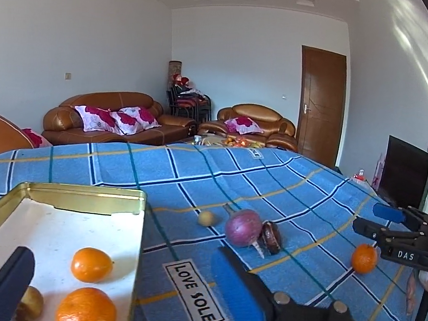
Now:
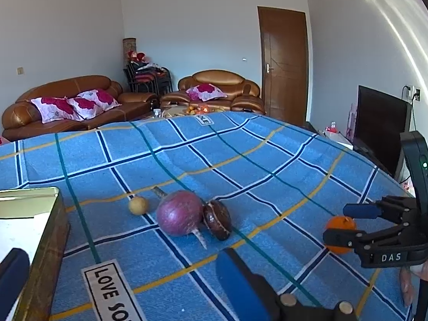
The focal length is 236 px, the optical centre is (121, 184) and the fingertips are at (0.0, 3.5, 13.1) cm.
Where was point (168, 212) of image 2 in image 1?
[238, 225]
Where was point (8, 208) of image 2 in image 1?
[85, 202]
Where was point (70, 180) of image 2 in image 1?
[141, 188]
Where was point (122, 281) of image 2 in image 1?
[199, 276]
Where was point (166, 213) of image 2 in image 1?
[236, 225]
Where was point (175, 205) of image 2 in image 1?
[243, 220]
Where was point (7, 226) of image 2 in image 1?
[84, 219]
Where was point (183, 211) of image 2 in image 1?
[250, 226]
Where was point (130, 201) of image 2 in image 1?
[198, 214]
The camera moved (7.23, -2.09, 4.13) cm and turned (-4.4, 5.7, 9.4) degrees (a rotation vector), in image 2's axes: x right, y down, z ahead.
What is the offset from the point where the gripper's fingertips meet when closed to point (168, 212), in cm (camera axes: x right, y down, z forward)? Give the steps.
In image 1: (238, 225)
Lens distortion: too large to triangulate
Depth by eye ≈ 23.2 cm
Right of the camera = (x − centre x) × depth ÷ focal length = (168 − 121) × 23.2 ÷ 236 = 4.6 cm
Down from the camera = (y − centre y) × depth ÷ focal length = (212 − 184) × 23.2 ÷ 236 = 2.8 cm
From the fingertips = (right, down, depth) − fingertips = (4.6, 2.8, 23.2) − (0.0, 3.5, 13.1) = (4.6, -0.7, 10.1) cm
Between the fingers? no
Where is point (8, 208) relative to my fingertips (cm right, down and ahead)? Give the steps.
In image 1: (85, 202)
Lens distortion: too large to triangulate
Depth by eye ≈ 29.0 cm
Right of the camera ≈ -15.1 cm
Down from the camera ≈ 3.2 cm
From the fingertips = (right, down, depth) − fingertips = (-15.1, 3.2, 29.0) − (0.0, 3.5, 13.1) = (-15.1, -0.3, 15.9) cm
Between the fingers? no
